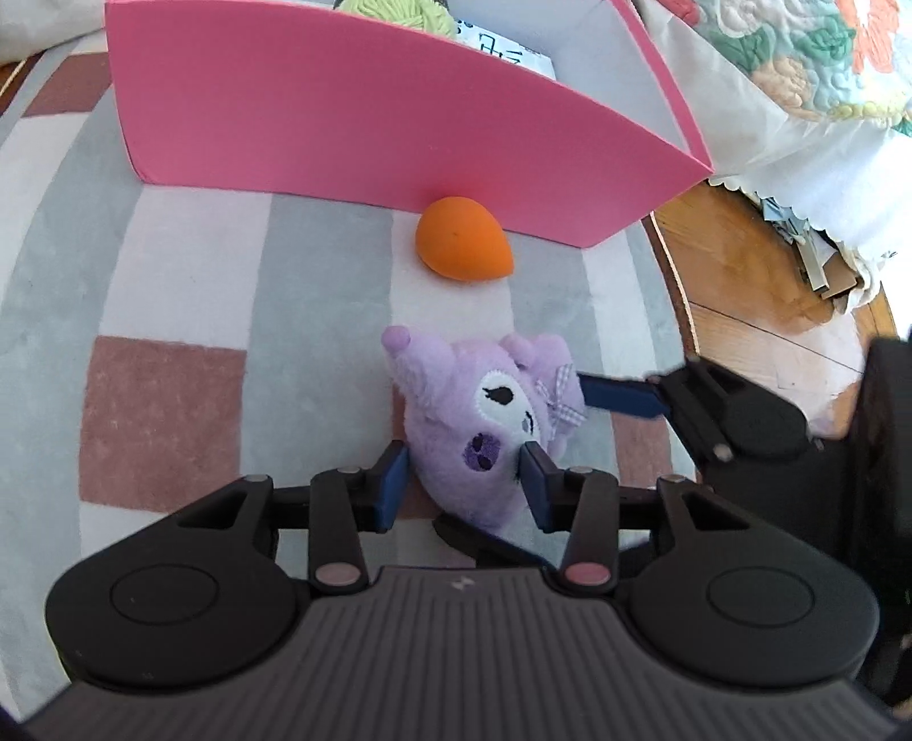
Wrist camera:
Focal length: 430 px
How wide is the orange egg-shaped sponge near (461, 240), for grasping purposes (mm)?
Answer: About 46 mm.
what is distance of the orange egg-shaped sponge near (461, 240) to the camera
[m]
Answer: About 0.194 m.
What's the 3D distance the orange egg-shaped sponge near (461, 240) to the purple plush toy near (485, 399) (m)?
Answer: About 0.083 m.
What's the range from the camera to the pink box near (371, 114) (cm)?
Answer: About 14.9 cm.
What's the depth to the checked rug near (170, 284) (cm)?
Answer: About 15.5 cm.
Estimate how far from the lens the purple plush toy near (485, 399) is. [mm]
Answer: About 147 mm.
